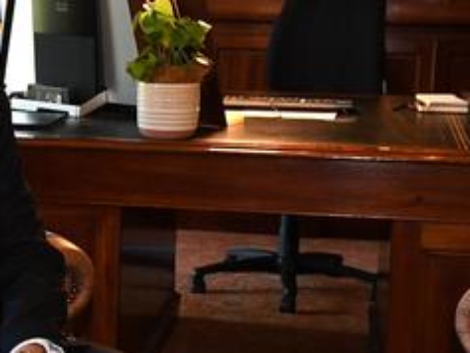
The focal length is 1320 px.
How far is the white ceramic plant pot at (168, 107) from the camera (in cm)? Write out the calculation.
Opposite edges: (136, 110), (200, 110)
True size: about 14.7 cm
Apparent size = 200 - 136 = 64 px
Depth = focal length * true size / apparent size = 1320 * 14.7 / 64 = 303.2 cm
